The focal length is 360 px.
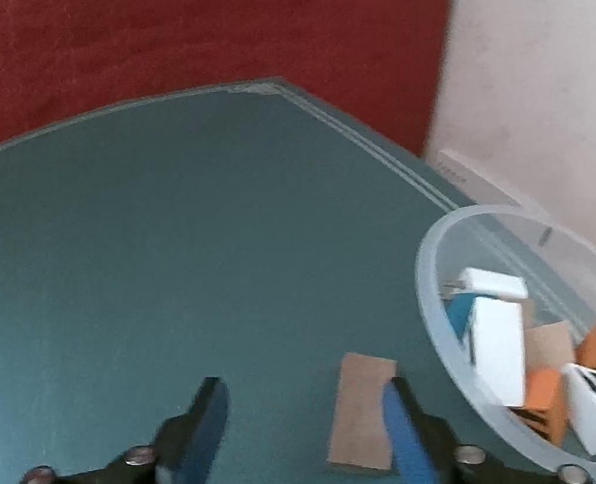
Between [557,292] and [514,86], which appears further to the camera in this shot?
[514,86]

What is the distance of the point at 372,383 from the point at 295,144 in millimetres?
298

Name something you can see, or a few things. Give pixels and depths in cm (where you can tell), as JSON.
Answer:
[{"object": "flat wooden block", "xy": [361, 415], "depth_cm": 15.0}, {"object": "teal table", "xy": [129, 259], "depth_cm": 23.9}, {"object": "clear plastic bowl", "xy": [430, 254]}]

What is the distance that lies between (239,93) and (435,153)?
0.715 metres

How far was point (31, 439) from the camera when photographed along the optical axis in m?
0.129

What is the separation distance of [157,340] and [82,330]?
5.1cm

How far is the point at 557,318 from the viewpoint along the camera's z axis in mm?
218

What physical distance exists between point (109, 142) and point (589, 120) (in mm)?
907

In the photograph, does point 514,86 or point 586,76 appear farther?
point 514,86

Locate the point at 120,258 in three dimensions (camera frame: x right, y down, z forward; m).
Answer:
(-0.127, 0.009, 0.239)

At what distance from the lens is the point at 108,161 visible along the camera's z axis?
1.179 feet

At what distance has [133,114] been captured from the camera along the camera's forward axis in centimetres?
47.3

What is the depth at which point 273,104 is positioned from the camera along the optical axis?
20.03 inches

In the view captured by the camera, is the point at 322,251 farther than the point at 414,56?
No

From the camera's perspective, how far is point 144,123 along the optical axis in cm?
44.3

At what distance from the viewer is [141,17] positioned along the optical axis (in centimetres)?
49.0

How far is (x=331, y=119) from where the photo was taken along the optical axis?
0.472m

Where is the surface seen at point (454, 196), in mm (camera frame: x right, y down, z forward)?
(155, -49, 340)
